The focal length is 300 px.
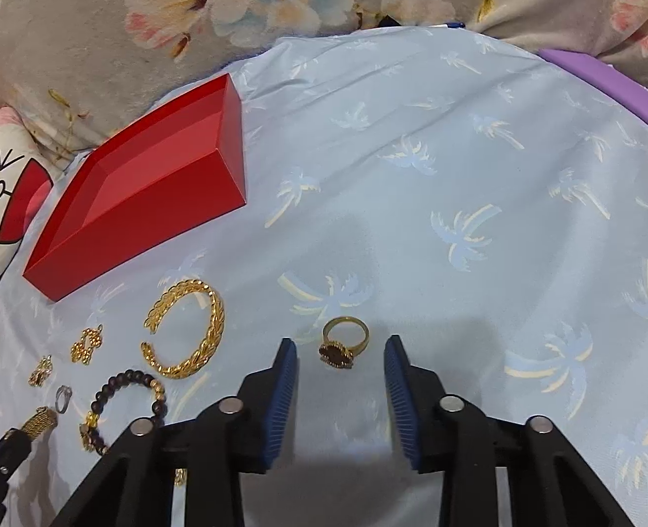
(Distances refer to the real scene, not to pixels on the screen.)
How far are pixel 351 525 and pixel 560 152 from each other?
0.27 metres

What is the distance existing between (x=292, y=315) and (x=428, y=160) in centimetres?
14.0

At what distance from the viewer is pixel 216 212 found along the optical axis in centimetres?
21.2

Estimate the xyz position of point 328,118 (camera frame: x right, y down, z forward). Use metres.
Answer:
(0.003, -0.138, 0.269)

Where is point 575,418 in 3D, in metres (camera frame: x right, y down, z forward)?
(0.102, 0.063, 0.081)

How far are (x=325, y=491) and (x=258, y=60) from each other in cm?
47.3

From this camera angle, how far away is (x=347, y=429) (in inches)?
4.30

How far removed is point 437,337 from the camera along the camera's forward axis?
12.3cm

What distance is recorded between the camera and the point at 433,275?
0.14 meters

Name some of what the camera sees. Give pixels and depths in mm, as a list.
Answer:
- red box [152,192]: 182 mm
- dark red stone [336,354]: 126 mm

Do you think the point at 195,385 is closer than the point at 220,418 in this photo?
No

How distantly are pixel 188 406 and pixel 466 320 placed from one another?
0.461ft

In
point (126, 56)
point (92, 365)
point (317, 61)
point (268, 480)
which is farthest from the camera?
point (126, 56)

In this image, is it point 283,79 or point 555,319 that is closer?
point 555,319

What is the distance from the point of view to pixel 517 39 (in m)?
0.33

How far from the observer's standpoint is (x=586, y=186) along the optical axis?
0.483 ft

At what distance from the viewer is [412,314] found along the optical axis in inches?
5.25

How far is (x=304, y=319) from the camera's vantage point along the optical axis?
147 mm
